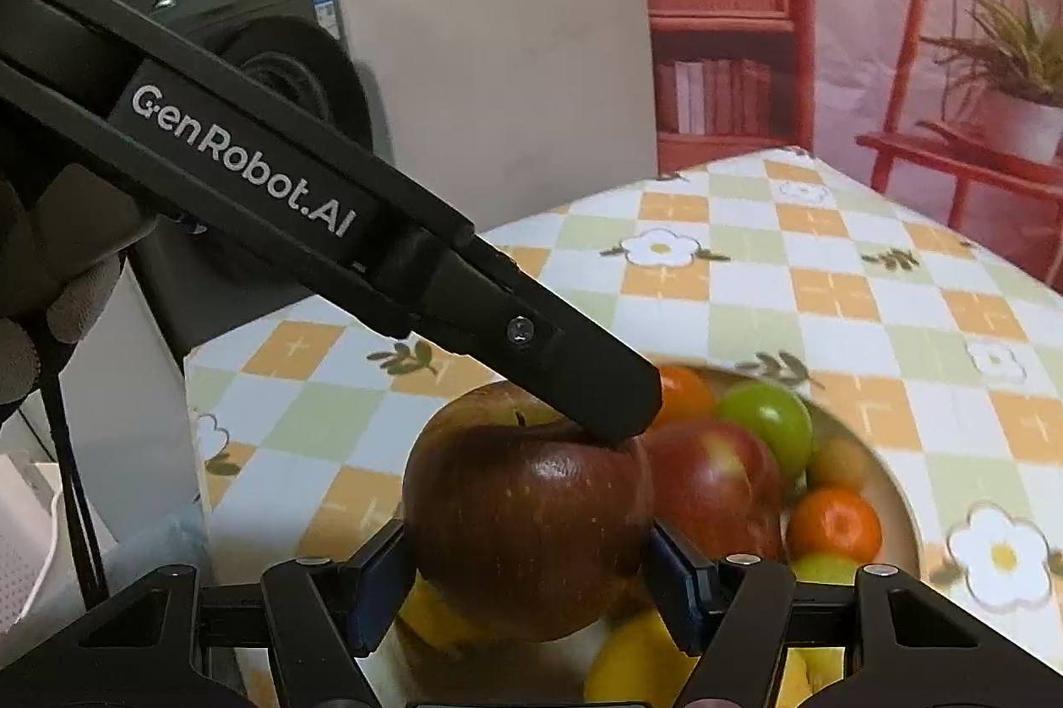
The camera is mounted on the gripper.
### Panning a tight window horizontally from the red apple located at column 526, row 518 toward the green fruit located at column 771, row 411: is that a pan to the right or left?
right

### Suppose the red apple is moved to where the green fruit located at column 771, row 411 now sits. Which way does it go in the image, left or right?
right

### If someone denied that the red apple is nearer the camera than the green fruit located at column 771, row 411, would they be right or wrong?
wrong

